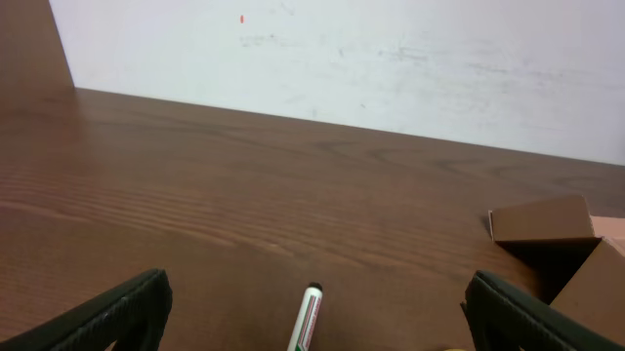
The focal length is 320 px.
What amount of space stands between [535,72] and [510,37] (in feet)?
0.25

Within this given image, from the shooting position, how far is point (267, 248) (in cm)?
33.2

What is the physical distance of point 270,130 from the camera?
57.1cm

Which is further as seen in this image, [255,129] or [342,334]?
[255,129]

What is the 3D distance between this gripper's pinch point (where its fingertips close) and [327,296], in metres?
0.21

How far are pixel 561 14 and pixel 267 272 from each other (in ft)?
1.86

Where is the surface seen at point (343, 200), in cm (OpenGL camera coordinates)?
(3.7, -3.2, -41.6)

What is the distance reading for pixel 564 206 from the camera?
0.915 feet

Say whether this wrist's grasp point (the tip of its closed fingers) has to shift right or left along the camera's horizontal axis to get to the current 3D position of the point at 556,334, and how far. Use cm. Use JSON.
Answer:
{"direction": "right", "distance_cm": 4.8}

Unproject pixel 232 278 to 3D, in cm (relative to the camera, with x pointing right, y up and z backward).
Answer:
(-7.6, -9.6, -29.5)

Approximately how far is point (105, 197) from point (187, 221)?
4.32 inches

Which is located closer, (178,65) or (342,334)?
(342,334)

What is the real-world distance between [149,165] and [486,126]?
0.57 meters

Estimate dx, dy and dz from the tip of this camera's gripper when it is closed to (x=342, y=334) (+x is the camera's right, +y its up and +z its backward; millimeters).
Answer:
(24, -97, -164)

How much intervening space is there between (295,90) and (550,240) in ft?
1.50

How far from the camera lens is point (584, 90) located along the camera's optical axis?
52.9 cm

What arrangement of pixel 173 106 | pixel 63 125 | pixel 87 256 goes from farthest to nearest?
pixel 173 106 > pixel 63 125 > pixel 87 256

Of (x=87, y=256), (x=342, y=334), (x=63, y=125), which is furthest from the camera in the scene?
(x=63, y=125)

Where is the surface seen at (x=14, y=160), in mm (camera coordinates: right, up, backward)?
(-400, 21, -418)

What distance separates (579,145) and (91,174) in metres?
0.80

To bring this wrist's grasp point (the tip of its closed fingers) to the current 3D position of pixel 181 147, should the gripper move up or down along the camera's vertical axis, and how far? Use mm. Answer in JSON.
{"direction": "up", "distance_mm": 78}

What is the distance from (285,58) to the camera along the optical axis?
1.866ft

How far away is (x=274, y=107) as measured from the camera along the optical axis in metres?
0.62

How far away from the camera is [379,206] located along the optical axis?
0.41 metres

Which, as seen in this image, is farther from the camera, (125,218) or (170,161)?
(170,161)

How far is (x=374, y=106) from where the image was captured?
0.59 metres

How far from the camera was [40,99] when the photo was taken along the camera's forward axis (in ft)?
1.92
